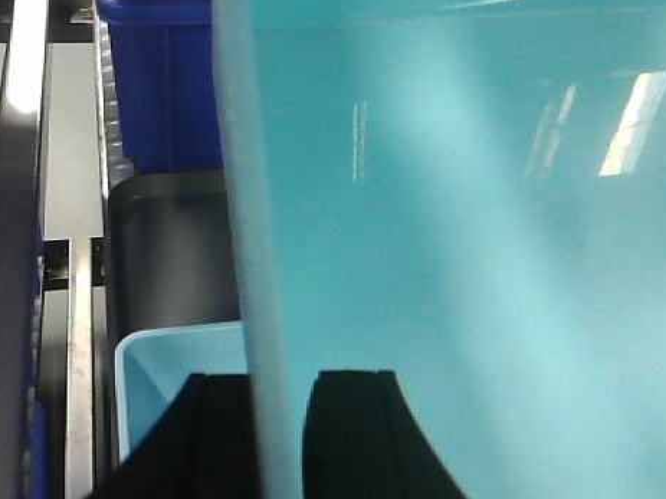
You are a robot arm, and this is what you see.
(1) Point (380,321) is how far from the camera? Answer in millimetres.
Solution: 207
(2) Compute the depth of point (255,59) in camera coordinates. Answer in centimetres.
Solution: 23.4
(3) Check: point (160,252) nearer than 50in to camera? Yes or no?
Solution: Yes
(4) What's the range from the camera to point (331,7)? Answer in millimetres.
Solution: 232
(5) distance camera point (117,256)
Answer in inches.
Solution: 21.0
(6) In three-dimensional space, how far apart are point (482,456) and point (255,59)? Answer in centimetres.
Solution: 14.1
